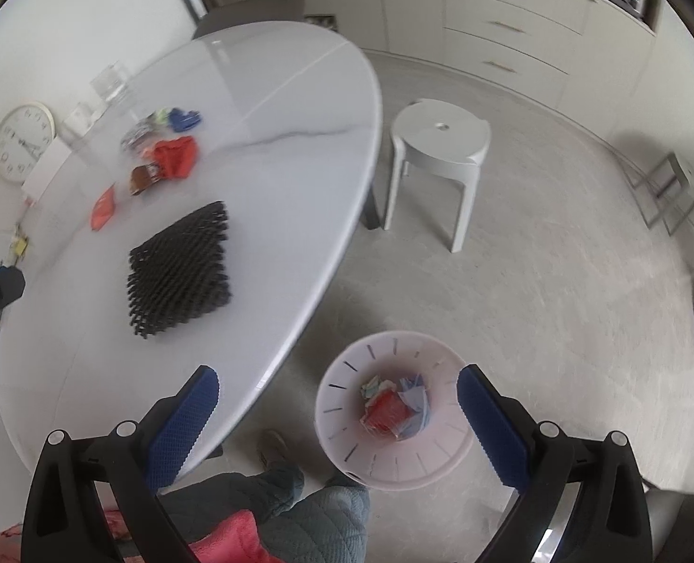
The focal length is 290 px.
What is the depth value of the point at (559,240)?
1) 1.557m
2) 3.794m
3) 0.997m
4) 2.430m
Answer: 3
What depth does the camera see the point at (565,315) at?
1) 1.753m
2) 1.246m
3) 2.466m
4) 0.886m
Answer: 4
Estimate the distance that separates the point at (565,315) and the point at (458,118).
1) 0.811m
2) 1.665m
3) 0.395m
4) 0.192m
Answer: 1
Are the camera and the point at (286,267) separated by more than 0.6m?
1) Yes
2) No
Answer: 2
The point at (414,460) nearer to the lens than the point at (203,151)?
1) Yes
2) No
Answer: 2
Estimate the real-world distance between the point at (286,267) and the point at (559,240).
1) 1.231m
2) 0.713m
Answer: 1
